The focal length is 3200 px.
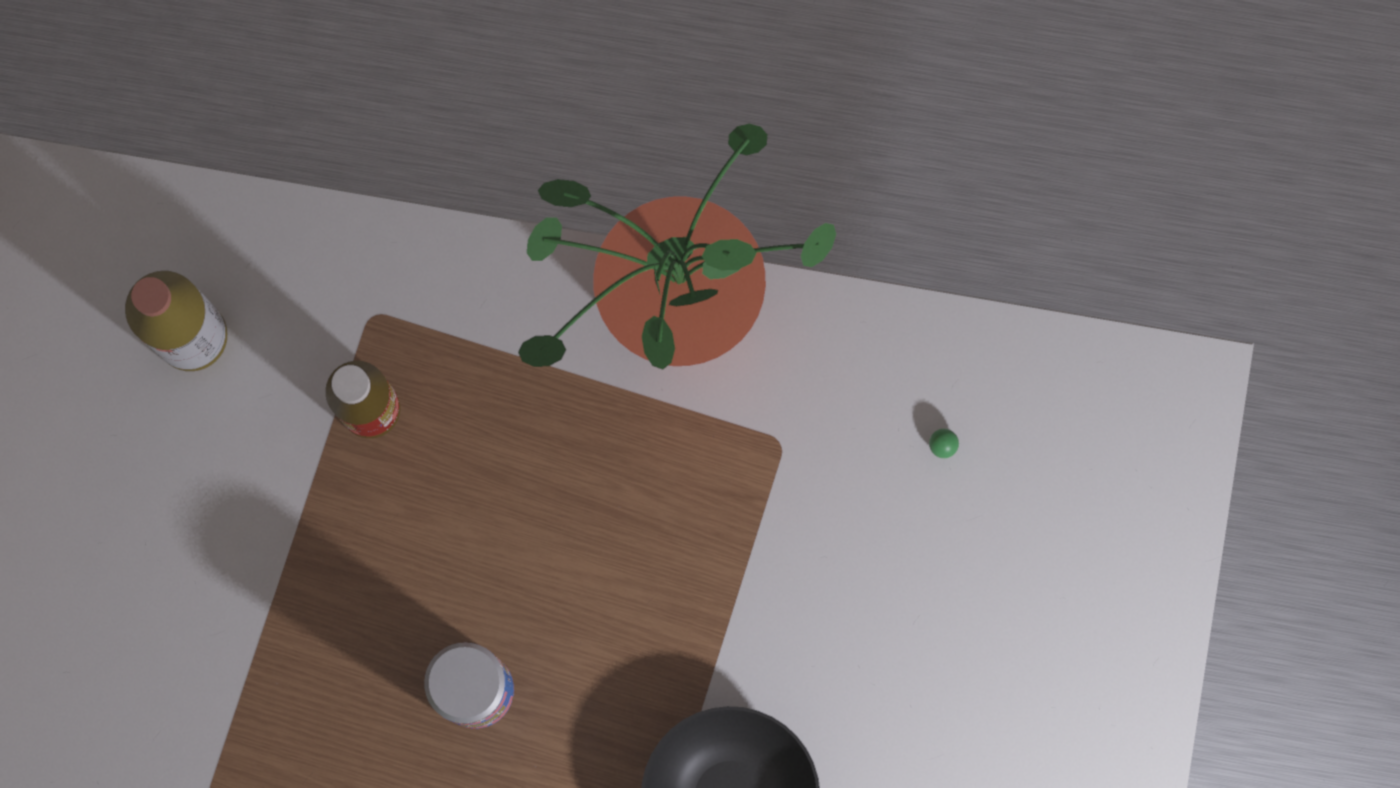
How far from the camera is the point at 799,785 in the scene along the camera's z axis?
8.901ft

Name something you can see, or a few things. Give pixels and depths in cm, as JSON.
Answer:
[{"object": "can", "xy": [469, 685], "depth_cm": 262.9}, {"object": "ball", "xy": [944, 443], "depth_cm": 275.1}]

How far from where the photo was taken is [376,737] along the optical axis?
274.5 centimetres

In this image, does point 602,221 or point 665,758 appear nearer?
point 665,758

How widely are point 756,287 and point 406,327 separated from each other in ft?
1.08

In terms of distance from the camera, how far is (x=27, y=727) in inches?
108.22

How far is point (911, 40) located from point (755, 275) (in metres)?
1.00

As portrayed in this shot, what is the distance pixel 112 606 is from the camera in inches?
108.78

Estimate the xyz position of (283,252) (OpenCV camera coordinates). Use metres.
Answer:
(-0.365, -0.124, 2.806)

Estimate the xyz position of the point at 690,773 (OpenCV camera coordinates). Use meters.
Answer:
(-0.008, 0.324, 2.733)

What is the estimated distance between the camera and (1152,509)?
108.96 inches

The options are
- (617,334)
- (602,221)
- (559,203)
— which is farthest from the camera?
(602,221)

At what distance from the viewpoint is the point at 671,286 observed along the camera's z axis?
2.67 metres

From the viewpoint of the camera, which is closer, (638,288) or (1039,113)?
(638,288)

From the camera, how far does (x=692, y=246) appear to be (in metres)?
2.47

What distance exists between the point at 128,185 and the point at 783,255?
37.72 inches

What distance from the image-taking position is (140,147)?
3.59 m

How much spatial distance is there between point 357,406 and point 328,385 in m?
0.04
